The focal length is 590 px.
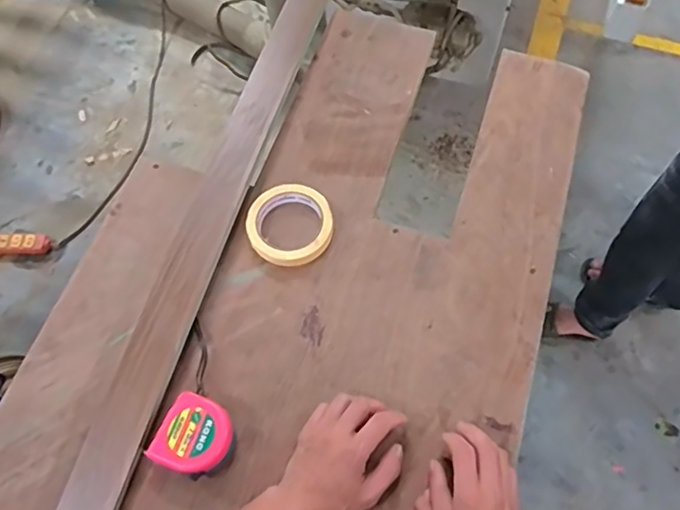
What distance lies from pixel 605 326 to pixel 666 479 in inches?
16.50

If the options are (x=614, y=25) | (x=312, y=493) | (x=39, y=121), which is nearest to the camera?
(x=312, y=493)

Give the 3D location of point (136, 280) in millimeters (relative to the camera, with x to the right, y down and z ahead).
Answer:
(-233, 30, 686)

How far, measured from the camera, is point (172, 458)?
1.920 feet

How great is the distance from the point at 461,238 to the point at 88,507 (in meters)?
0.495

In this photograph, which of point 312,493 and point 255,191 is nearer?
point 312,493

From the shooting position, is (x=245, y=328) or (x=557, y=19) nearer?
(x=245, y=328)

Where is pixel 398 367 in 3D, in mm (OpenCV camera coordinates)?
(66, 126, 655)

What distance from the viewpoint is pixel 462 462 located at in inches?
22.02

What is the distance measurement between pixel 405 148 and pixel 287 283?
1.191 m

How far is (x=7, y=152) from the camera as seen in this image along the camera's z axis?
5.897 feet

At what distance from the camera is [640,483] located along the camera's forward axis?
4.644 feet

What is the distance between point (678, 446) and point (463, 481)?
48.23 inches

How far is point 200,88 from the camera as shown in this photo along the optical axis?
186.7cm

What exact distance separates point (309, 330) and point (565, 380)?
1.081 metres

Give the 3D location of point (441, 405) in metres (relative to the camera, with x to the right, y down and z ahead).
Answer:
(0.110, 0.164, 0.635)

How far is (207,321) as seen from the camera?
68.7 cm

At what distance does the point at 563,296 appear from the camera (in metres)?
1.616

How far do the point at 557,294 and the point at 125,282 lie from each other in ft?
4.178

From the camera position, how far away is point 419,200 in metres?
1.706

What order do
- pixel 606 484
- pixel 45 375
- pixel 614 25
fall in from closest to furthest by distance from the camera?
pixel 45 375 < pixel 614 25 < pixel 606 484

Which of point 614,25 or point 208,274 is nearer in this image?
point 208,274

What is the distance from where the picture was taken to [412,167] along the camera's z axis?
176.7 centimetres
